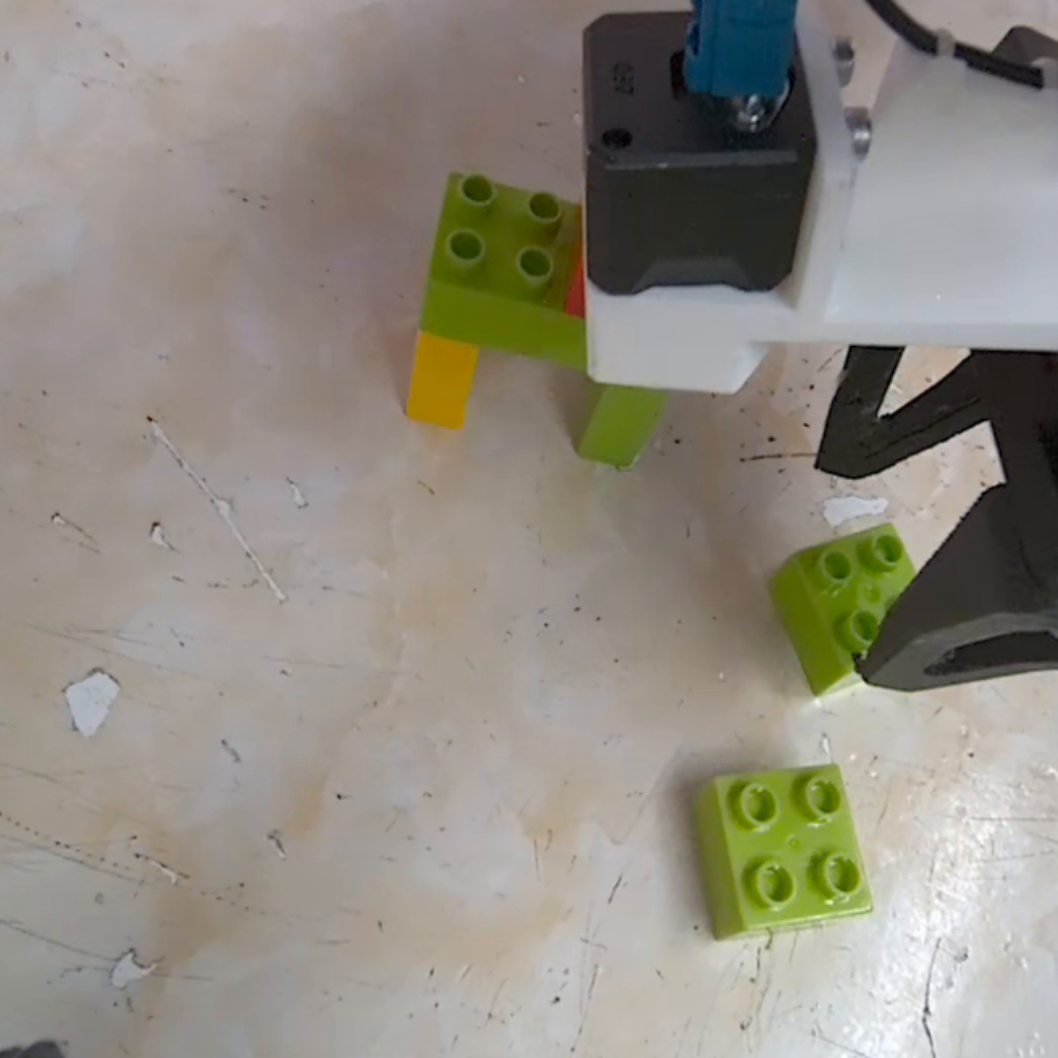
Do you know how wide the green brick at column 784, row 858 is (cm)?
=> 3.5 cm
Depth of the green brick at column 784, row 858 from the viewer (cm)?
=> 24.2 cm
